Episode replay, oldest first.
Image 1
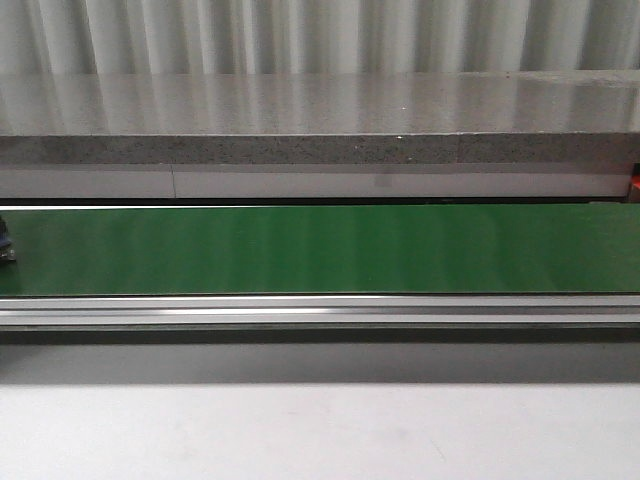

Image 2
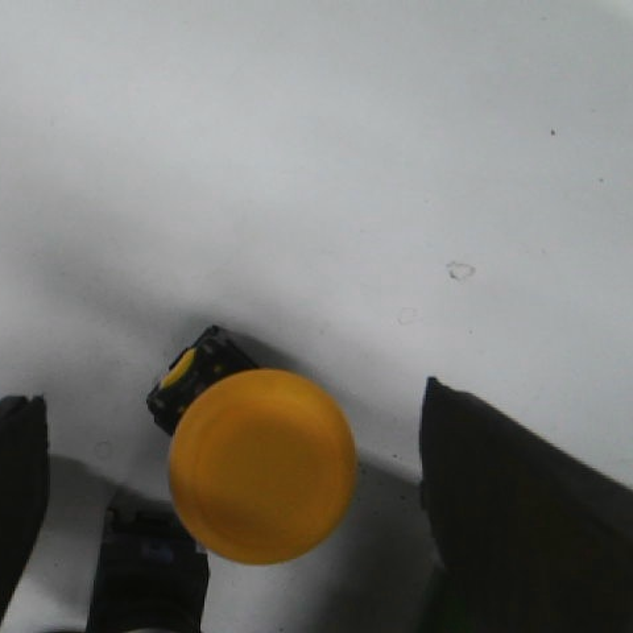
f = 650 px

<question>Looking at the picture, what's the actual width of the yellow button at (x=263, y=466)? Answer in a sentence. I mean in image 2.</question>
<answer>I'd say 3.9 cm.</answer>
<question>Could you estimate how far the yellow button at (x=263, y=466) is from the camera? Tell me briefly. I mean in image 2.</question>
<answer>Estimated at 13.0 cm.</answer>
